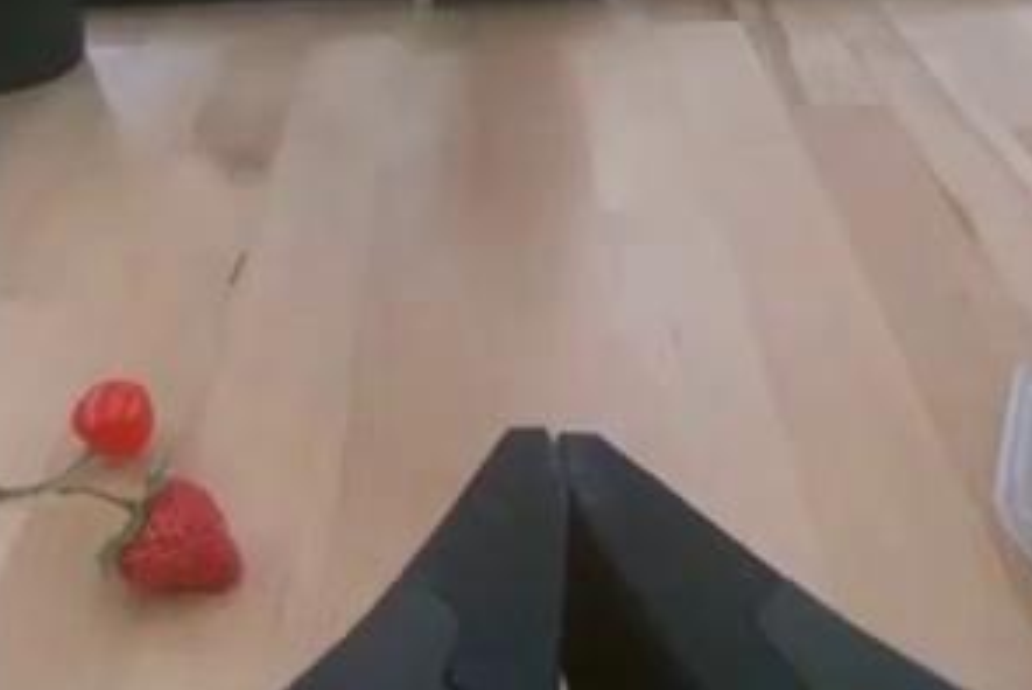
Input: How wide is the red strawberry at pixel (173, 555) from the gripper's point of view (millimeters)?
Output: 36
